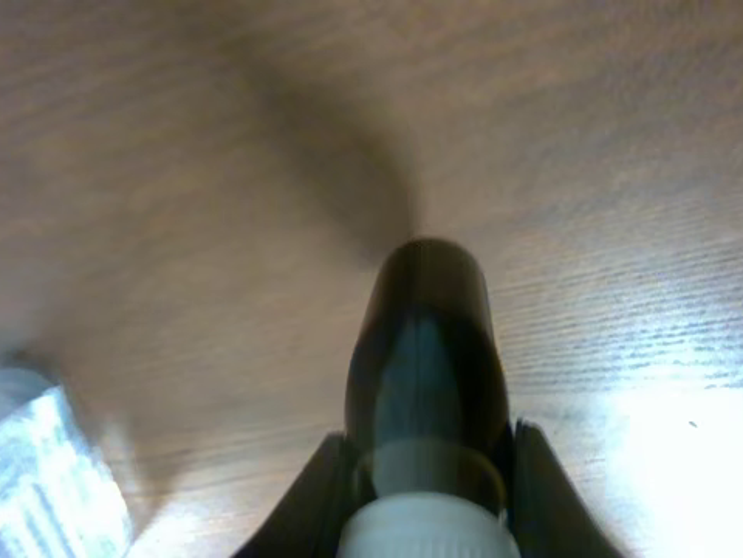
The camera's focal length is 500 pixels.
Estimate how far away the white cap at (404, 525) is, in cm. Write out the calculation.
True span ≈ 2.0 cm
Opposite edges: (345, 525), (500, 525)
Span in pixels = 500 − 345 = 155 px
Distance = focal length × true span ÷ span in pixels = 500 × 2.0 ÷ 155 = 6.5 cm
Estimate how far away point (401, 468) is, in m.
0.075
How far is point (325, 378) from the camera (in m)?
0.216
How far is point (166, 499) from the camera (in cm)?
24.6
